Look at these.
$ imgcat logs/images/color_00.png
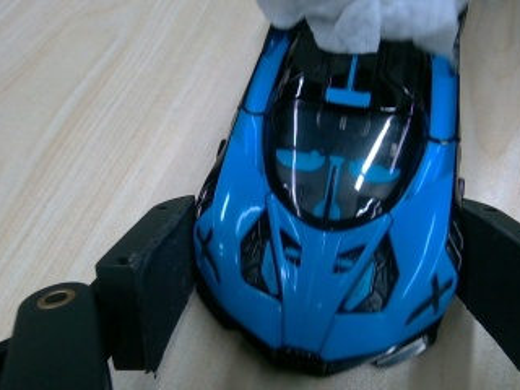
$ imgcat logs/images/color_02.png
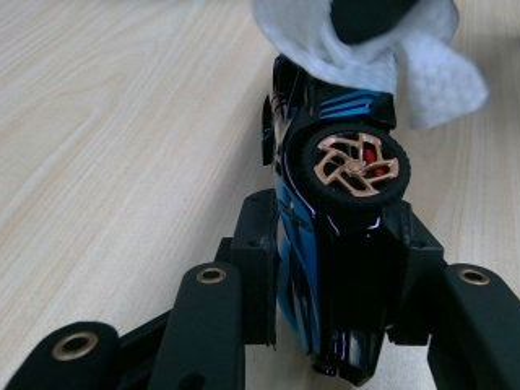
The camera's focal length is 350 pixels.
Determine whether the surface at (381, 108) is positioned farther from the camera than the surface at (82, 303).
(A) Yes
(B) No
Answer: B
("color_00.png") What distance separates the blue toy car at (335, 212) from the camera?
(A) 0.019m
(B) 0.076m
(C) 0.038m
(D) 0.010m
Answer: B
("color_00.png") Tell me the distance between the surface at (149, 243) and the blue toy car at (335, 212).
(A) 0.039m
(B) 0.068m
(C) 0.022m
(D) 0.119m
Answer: A
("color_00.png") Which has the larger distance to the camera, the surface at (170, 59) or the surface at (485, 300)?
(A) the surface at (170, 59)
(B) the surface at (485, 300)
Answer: A
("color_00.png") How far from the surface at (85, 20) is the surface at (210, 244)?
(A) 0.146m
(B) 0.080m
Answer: A
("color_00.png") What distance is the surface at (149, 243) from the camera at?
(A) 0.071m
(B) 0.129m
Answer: A
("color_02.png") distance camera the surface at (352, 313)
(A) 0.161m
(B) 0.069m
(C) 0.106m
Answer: B
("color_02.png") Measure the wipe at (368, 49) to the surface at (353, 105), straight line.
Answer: 0.012m.
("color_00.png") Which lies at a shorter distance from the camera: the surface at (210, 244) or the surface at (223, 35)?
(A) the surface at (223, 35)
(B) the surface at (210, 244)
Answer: B
